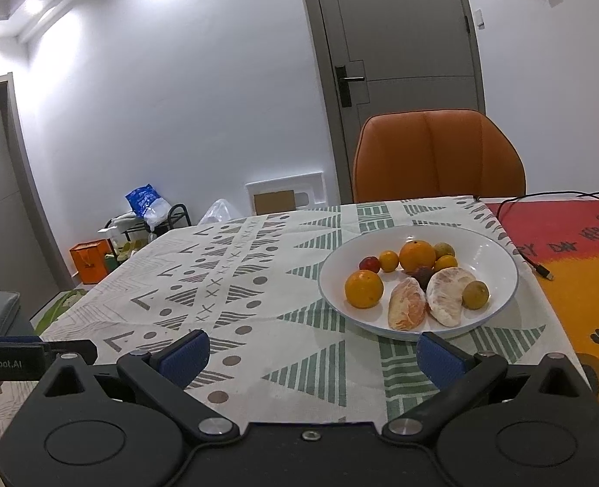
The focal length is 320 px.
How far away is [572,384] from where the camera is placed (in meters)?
0.057

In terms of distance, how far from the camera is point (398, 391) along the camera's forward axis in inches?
8.78

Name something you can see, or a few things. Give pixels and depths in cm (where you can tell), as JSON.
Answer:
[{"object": "orange chair", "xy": [439, 156], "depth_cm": 80.4}, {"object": "black cable", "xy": [535, 266]}, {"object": "red fruit", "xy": [369, 264]}, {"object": "white bowl", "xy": [493, 247], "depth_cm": 31.4}, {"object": "red-orange mat", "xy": [584, 247], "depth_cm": 33.2}]

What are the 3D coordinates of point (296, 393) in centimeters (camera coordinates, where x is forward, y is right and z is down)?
(24.2, -0.3, 12.2)

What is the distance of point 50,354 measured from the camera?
158 mm

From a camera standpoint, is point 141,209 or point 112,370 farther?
point 141,209

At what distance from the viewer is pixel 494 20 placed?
1026 millimetres

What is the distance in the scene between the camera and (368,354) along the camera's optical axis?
0.267 metres

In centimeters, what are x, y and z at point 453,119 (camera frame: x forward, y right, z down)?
(78.4, 42.4, -34.9)

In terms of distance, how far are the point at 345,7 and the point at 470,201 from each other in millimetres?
1485

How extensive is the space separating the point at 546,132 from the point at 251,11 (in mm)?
1606

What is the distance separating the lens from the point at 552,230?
1.298 ft

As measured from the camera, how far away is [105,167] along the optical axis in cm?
204.9

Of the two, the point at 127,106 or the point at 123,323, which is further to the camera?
the point at 127,106

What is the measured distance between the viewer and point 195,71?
168.0 centimetres

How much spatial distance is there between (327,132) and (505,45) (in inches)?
42.06

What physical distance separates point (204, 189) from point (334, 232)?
65.29 inches

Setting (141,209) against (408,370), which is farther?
(141,209)
